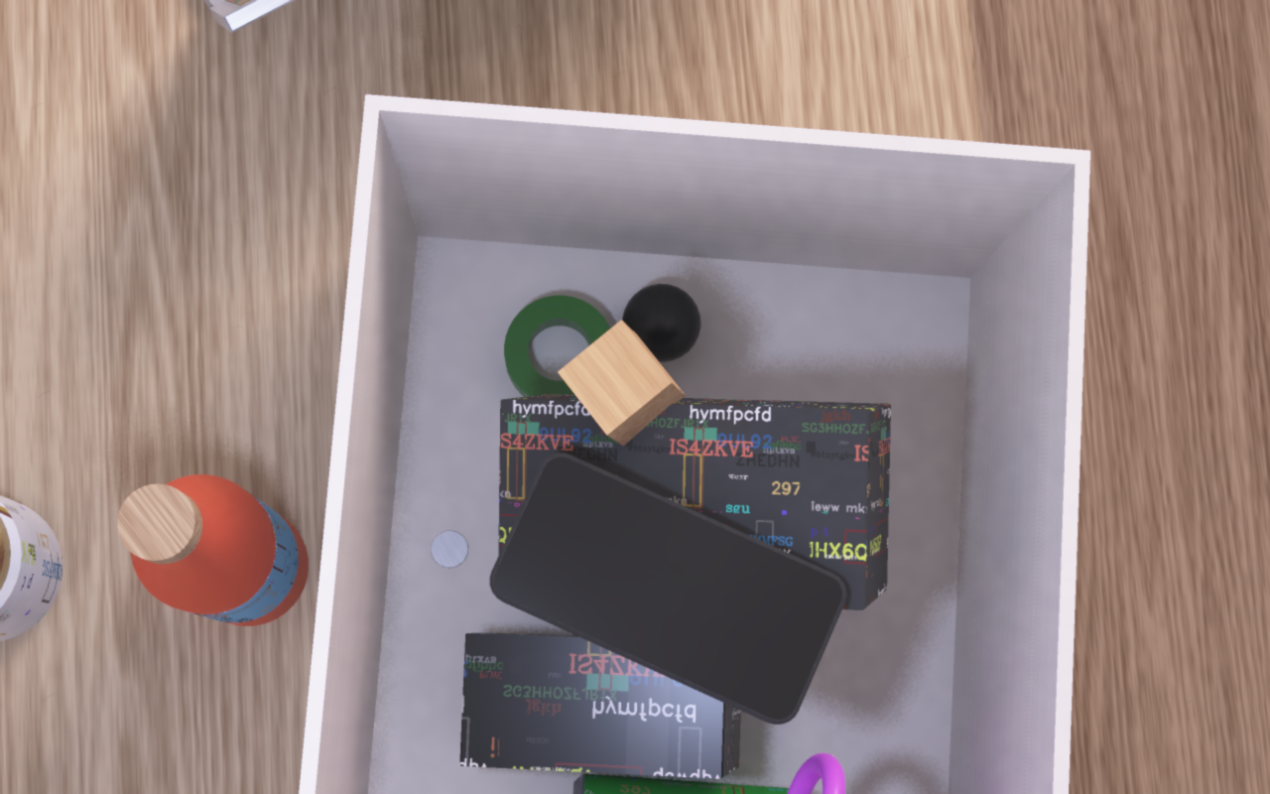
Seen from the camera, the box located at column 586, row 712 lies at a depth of 0.92 m.
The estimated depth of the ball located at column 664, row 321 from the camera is 0.99 m.
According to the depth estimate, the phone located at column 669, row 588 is 0.85 m from the camera.
